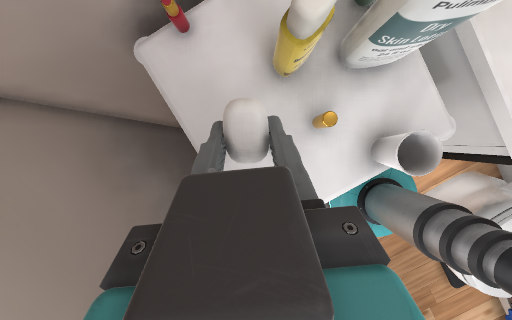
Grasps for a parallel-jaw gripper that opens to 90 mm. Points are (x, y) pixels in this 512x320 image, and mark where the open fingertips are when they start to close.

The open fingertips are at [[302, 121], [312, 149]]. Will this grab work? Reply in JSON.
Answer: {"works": false, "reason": "slips"}

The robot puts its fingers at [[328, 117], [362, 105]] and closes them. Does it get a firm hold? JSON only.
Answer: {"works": false, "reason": "finger_hits_object"}

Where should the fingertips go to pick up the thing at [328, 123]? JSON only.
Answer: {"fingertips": [[317, 107], [324, 136]]}

